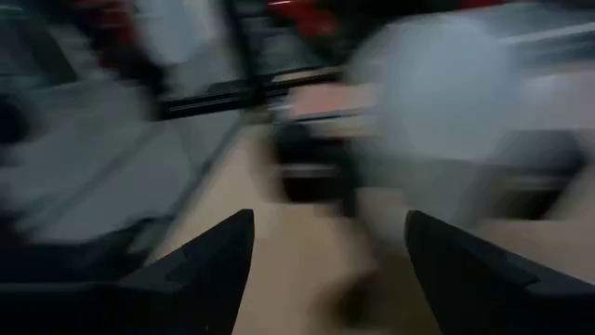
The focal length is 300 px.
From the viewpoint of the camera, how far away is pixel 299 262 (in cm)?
27.5

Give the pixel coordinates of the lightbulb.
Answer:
(446, 102)

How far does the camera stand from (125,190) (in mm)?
1775

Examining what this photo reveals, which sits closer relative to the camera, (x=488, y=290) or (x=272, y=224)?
(x=488, y=290)

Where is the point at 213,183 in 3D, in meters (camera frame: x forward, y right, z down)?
(0.418, -0.120, 0.021)

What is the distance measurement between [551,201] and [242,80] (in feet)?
1.736

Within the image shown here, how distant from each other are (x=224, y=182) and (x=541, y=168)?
1.122 feet

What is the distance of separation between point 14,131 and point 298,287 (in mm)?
531

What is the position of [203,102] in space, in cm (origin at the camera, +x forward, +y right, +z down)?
(67.1, -21.5, -14.7)

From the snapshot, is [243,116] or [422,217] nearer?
[422,217]

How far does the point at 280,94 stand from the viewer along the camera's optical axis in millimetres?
602

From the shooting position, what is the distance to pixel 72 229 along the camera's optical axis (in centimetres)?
155.7

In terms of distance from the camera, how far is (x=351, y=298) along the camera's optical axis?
0.236 metres

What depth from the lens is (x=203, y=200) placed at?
1.277ft

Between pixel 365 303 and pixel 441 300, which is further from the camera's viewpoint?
pixel 365 303

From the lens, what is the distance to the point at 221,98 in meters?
0.655

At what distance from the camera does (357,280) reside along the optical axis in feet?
0.811

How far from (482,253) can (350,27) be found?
183mm
